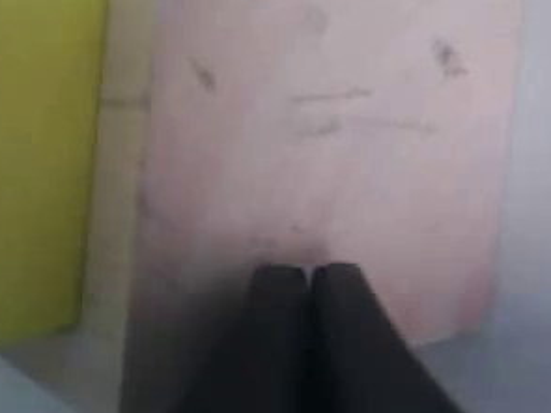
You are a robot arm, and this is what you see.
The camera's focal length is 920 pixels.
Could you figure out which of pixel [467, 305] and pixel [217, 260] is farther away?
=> Pixel [467, 305].
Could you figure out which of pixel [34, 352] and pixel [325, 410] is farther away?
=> Pixel [34, 352].
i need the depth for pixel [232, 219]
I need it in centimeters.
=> 11.9 cm.
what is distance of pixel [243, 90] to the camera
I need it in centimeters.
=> 11.7 cm.
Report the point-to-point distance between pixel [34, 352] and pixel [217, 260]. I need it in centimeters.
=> 2.8 cm.
